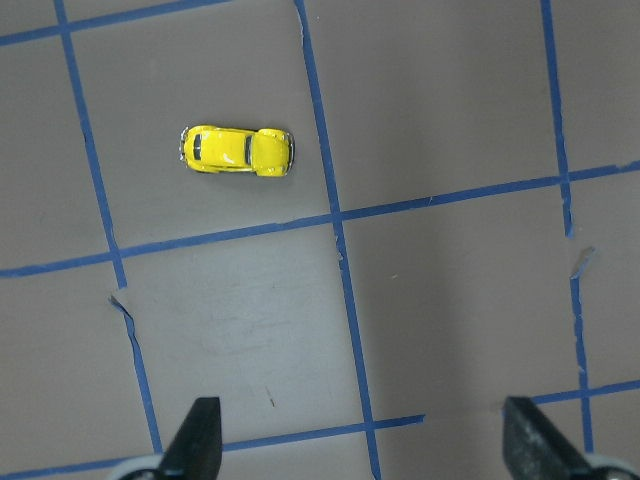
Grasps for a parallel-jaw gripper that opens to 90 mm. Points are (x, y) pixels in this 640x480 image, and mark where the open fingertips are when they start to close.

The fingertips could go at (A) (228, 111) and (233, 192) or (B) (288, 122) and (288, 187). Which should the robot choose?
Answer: A

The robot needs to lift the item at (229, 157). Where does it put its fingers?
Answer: [[239, 183], [243, 123]]

